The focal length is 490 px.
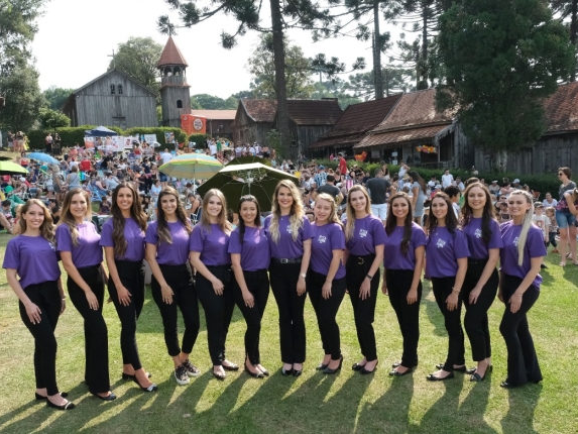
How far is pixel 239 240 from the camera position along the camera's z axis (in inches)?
173

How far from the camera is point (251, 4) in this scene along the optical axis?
24.1 m

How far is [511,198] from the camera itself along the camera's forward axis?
4402 mm

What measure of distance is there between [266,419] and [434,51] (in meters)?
22.2

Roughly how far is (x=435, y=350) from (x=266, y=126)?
35.4m

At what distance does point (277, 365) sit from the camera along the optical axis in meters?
4.99

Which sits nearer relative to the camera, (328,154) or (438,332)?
(438,332)

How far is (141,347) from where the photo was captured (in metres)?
5.44

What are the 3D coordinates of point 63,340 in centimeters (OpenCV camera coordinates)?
(-267, 146, 567)

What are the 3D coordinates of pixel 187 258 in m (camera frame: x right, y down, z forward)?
(-0.93, 0.38, 4.43)

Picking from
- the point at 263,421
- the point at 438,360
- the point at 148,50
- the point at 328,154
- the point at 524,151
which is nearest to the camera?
the point at 263,421

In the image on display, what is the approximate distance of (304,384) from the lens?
4.58m

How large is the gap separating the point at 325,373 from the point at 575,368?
2399mm

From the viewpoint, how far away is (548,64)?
1973 cm

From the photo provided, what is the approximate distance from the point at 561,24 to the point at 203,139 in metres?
24.1

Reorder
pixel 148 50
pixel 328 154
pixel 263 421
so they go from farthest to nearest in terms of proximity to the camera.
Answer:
pixel 148 50 → pixel 328 154 → pixel 263 421

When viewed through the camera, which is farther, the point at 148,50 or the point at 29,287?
the point at 148,50

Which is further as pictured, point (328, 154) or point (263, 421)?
point (328, 154)

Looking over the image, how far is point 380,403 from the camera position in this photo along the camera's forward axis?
4223 mm

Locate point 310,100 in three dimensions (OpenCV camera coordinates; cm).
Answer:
(160, -890, 3757)

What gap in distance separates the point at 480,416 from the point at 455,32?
66.0 ft

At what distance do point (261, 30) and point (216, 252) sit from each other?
22.9 m

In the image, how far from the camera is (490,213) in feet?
14.6
